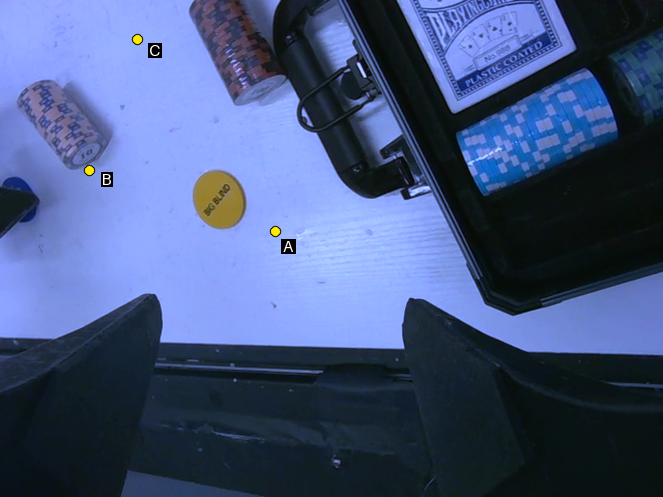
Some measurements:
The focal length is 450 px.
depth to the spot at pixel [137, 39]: 13.5 inches.
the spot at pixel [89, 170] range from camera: 15.7 inches.
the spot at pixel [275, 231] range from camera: 13.9 inches.
